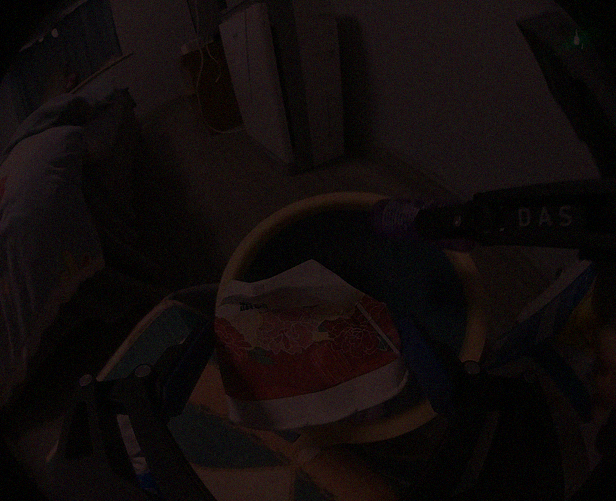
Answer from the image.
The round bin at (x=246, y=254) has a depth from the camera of 0.243 m.
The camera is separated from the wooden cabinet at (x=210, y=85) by 0.849 m.
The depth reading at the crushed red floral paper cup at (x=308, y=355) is 0.101 m.
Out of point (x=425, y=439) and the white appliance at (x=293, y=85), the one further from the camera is the white appliance at (x=293, y=85).
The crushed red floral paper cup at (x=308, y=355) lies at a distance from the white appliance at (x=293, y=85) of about 0.657 m.
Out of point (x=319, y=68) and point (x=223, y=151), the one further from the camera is point (x=223, y=151).
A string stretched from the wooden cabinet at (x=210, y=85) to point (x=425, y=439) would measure 1.445 m.
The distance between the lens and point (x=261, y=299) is 0.103 m.
